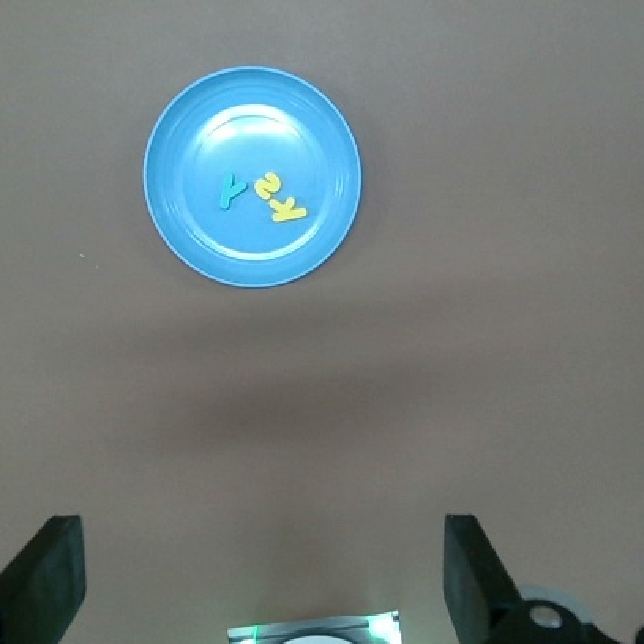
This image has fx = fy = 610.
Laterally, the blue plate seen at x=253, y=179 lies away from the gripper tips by 3.9 cm left.
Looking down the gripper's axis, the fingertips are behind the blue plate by 42.1 cm.
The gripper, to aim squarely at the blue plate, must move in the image up.
